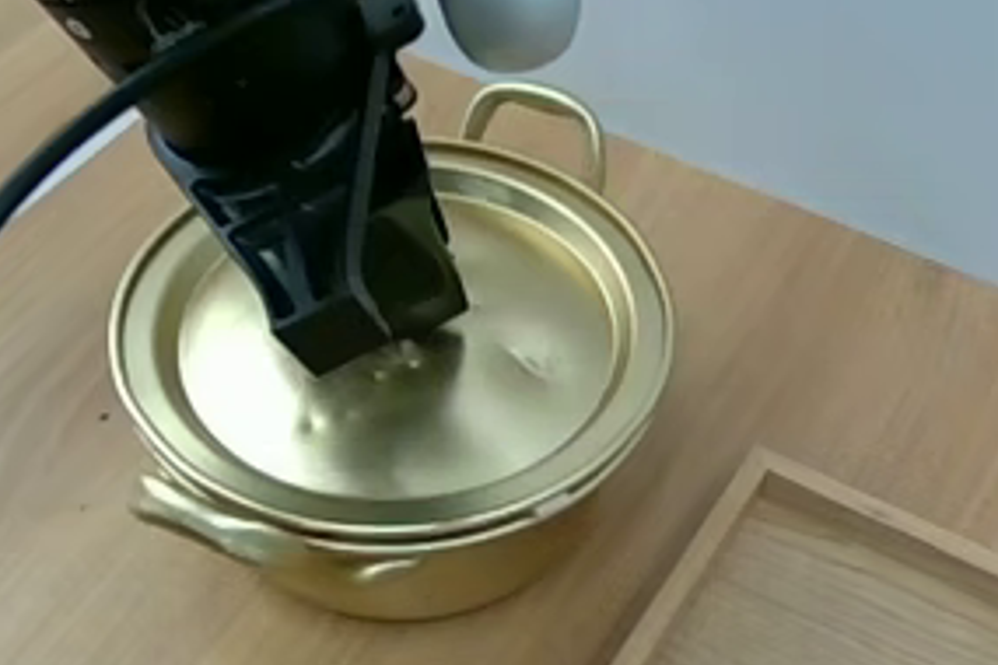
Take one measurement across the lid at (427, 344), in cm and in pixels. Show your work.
Physical size ≈ 16.4 cm
Edge pixels: (137, 426), (660, 279)
Size in the image = √((660 - 137)² + (426 - 279)²) = 543 px
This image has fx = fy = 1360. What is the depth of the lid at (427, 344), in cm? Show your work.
Depth = focal length × physical size / size in the image = 1360 × 16.4 / 543 = 41.1 cm
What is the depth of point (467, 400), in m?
0.397
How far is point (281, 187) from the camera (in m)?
0.325
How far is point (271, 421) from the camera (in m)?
0.389
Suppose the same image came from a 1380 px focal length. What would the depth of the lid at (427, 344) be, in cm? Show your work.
Depth = focal length × physical size / size in the image = 1380 × 16.4 / 543 = 41.7 cm
